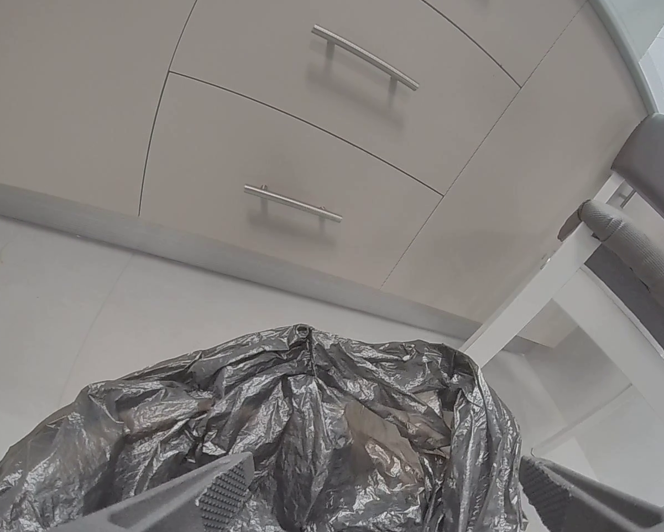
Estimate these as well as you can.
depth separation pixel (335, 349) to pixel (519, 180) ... 31.6 centimetres.
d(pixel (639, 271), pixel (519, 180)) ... 36.3 centimetres.
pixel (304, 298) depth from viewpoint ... 63.5 centimetres.
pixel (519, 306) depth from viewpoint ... 23.4 centimetres.
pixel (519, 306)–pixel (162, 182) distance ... 49.3 centimetres.
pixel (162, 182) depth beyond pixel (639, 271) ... 25.7 centimetres.
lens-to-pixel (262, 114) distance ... 37.6 centimetres.
